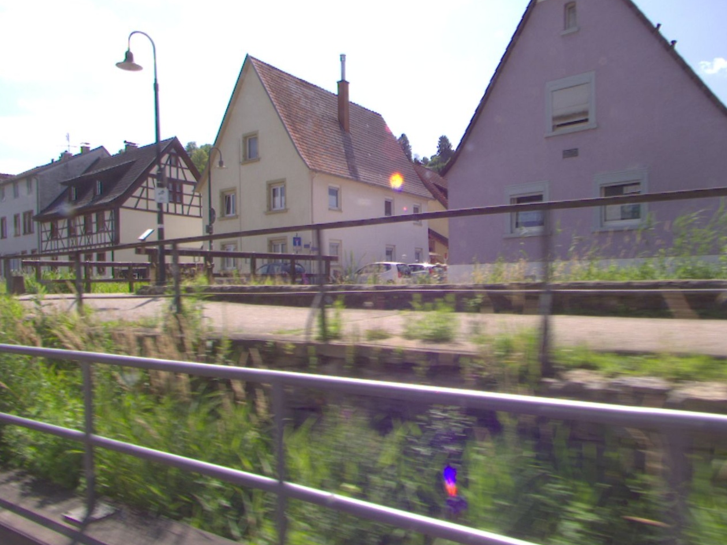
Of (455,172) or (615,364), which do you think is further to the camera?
(455,172)

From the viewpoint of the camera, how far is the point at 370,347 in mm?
4291

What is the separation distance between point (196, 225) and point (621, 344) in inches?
1718

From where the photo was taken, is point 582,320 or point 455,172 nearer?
point 582,320

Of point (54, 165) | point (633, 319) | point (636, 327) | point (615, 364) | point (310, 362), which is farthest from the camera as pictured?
point (54, 165)

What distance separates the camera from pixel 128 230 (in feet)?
133

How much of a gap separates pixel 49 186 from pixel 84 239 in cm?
813

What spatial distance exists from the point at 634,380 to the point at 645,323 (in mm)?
2461

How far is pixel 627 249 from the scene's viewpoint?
1519cm

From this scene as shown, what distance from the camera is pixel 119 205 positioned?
40105 millimetres

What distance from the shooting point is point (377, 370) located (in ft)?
14.1

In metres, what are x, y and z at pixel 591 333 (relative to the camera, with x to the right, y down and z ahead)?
(1.90, 0.49, 4.56)

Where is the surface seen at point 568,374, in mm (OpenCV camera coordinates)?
(1327, 636, 3542)

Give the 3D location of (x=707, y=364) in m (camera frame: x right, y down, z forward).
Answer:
(2.08, 0.53, 3.24)

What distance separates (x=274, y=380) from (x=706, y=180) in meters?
13.4

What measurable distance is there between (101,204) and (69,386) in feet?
123

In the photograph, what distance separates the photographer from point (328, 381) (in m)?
4.60

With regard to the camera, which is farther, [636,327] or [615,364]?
[636,327]

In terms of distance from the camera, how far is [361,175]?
103 ft

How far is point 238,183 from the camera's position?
31.3 metres

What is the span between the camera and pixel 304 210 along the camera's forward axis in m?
28.2

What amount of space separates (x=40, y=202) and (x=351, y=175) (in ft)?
99.9

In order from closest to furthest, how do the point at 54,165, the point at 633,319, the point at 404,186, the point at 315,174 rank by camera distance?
the point at 633,319, the point at 315,174, the point at 404,186, the point at 54,165
